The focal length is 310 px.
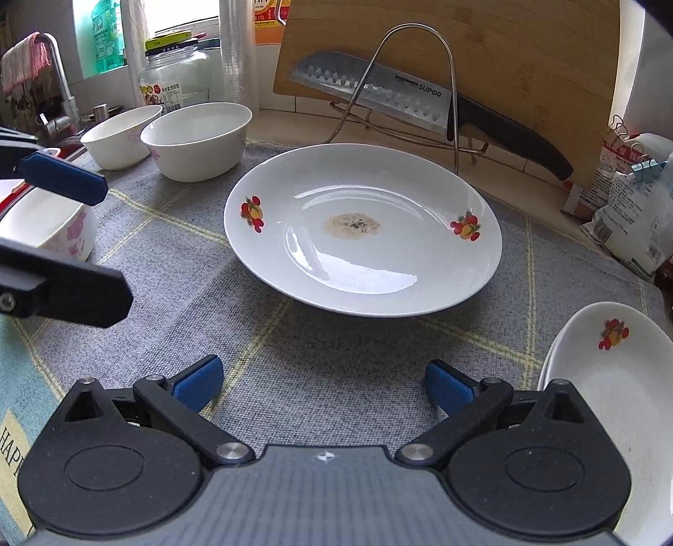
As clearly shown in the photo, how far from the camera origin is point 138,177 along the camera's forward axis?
0.269 m

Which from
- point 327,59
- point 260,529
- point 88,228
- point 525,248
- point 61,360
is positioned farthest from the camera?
point 327,59

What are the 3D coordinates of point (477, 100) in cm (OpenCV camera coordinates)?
(14.0, -17.3, 22.5)

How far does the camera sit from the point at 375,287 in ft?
0.595

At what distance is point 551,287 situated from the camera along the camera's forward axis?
19.3cm

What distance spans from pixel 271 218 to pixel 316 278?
0.063 meters

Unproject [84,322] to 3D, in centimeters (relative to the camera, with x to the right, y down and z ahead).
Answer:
(-6.8, 1.0, 6.9)

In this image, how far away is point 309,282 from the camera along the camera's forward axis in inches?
6.82

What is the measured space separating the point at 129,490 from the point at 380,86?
324mm

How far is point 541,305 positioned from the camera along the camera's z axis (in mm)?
181

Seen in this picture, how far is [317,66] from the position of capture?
26.5cm

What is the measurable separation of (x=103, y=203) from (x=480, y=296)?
333 millimetres

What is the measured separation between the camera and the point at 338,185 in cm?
24.6

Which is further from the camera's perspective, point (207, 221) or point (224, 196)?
point (224, 196)

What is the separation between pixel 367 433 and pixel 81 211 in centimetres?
22.7

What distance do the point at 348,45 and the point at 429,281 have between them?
0.831ft

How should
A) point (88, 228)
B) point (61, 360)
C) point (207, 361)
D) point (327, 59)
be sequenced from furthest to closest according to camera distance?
point (327, 59) → point (88, 228) → point (61, 360) → point (207, 361)

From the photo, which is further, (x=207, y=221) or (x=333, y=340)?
(x=207, y=221)

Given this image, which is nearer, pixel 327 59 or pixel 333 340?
pixel 333 340

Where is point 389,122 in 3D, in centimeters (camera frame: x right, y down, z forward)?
(7.8, -20.2, 33.7)

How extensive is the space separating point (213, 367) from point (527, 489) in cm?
11.9

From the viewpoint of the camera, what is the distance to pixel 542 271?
20.3 cm

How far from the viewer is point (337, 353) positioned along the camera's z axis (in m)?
0.159
